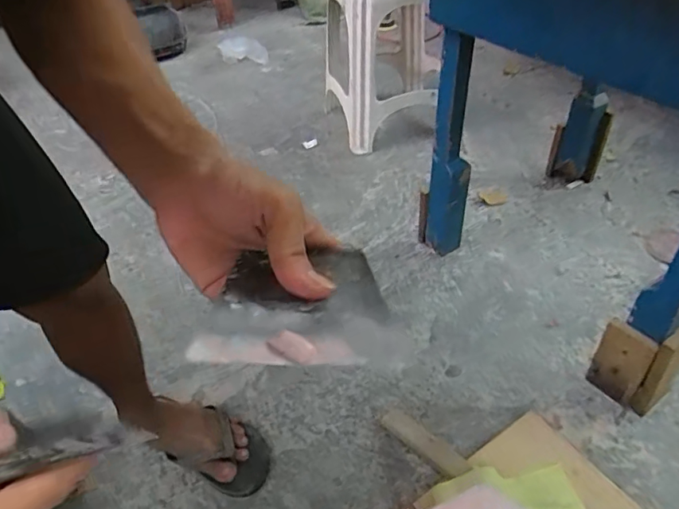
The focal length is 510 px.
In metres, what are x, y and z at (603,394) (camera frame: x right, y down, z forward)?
(0.464, 0.245, 0.902)

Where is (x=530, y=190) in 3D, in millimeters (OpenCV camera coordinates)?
(528, -177, 1421)

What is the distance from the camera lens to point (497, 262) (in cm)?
117.3

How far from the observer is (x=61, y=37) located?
0.369 m

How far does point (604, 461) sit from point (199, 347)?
80.8 cm

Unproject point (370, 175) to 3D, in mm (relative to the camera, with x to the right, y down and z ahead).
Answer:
(89, -228, 1476)

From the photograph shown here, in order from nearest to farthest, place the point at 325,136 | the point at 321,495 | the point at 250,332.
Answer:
the point at 250,332 < the point at 321,495 < the point at 325,136

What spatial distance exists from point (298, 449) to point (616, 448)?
0.518m

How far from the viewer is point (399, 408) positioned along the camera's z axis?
2.987ft

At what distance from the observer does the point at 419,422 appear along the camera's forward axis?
0.869 metres

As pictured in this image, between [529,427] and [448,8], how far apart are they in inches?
27.26

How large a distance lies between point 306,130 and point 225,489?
1.161 metres

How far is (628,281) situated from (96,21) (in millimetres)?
1083

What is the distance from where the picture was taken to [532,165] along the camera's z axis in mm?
1500

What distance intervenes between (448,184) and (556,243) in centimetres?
33.5

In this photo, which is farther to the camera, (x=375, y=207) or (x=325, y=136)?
(x=325, y=136)

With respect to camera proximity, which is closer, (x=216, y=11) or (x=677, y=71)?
(x=677, y=71)

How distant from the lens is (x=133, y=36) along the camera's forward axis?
1.240 feet

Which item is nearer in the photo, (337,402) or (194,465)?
(194,465)

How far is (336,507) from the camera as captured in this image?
80.1cm

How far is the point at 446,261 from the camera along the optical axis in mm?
1191

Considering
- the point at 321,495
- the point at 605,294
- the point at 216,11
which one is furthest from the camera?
the point at 216,11

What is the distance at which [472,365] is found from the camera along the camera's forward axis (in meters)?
0.972
